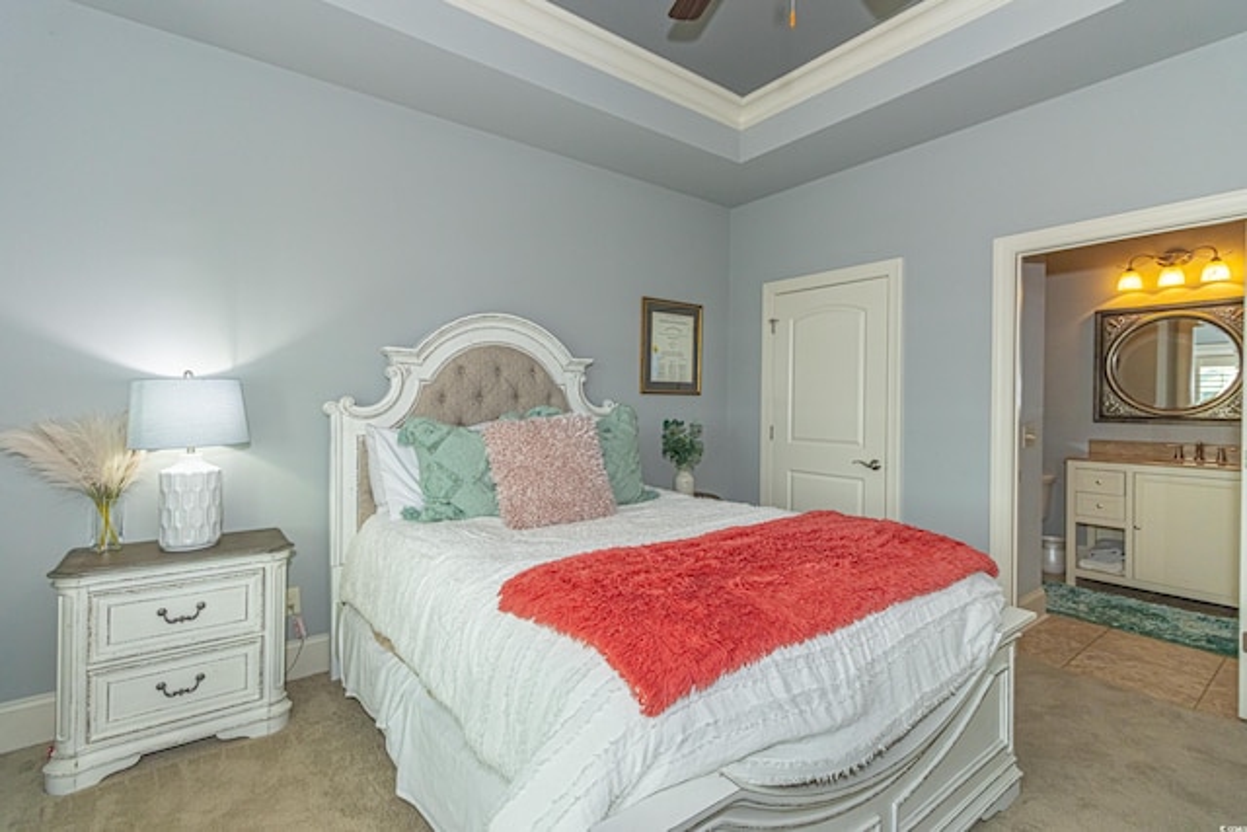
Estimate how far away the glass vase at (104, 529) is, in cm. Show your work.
Opposite edges: (108, 500), (105, 551)
Actual size: about 17.9 cm
Size in pixels = sqrt((108 - 105)^2 + (551 - 500)^2) = 51 px
Focal length: about 620 px
Distance from the camera = focal length * actual size / size in pixels = 620 * 17.9 / 51 = 217.6 cm
